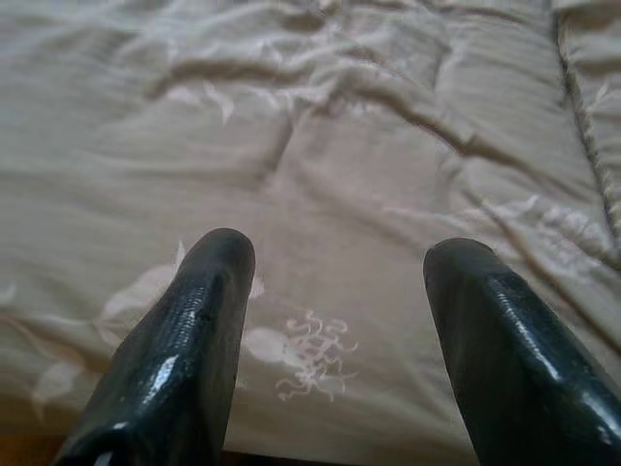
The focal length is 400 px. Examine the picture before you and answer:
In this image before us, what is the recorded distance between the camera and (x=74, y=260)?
0.834 ft

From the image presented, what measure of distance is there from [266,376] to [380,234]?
0.427ft

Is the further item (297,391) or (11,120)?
(11,120)

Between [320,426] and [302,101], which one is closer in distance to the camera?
[320,426]

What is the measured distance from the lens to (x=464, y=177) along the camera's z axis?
330 millimetres

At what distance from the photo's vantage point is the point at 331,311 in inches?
10.46

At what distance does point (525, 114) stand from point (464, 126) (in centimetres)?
7.4

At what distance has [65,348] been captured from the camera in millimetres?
239

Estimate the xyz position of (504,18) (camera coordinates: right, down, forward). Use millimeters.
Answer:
(222, -243, 438)

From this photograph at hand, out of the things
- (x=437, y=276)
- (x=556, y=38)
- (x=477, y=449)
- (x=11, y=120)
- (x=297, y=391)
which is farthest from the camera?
(x=556, y=38)

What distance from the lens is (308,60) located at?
35.7cm

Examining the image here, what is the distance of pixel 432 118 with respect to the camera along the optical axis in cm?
35.2

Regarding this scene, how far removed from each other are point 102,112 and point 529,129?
0.377 metres

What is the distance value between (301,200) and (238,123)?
8.5 cm

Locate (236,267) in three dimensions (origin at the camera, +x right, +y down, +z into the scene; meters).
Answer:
(-0.016, 0.008, 0.086)

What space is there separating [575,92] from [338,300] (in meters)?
0.328

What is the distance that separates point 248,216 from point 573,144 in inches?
12.36

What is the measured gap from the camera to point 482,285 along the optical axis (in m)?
0.073

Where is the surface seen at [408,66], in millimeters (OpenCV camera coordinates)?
(96, -162, 380)

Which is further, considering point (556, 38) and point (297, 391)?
point (556, 38)

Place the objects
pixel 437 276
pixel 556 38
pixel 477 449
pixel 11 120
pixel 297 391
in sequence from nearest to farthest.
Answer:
1. pixel 477 449
2. pixel 437 276
3. pixel 297 391
4. pixel 11 120
5. pixel 556 38

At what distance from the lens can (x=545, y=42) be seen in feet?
1.413

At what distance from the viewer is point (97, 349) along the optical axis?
0.240 metres
